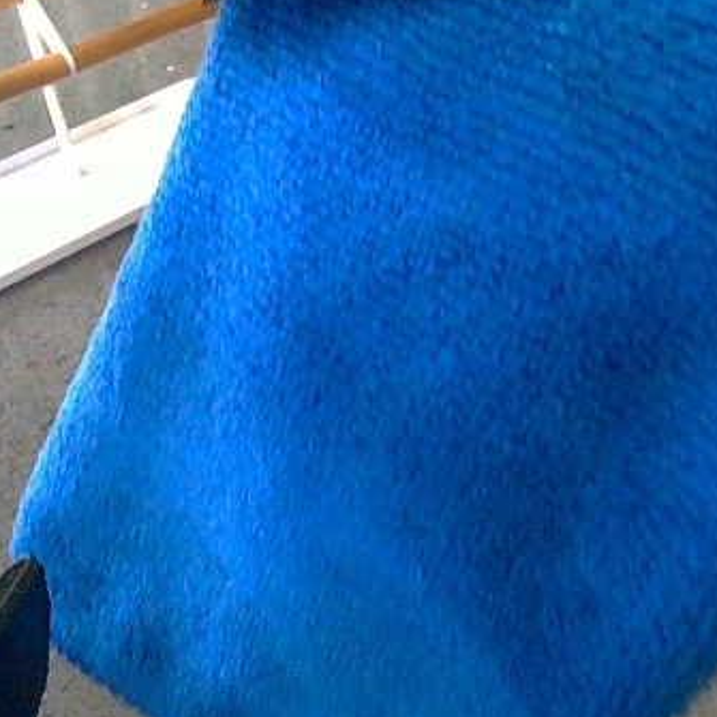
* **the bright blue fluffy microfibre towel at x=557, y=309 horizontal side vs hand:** Right
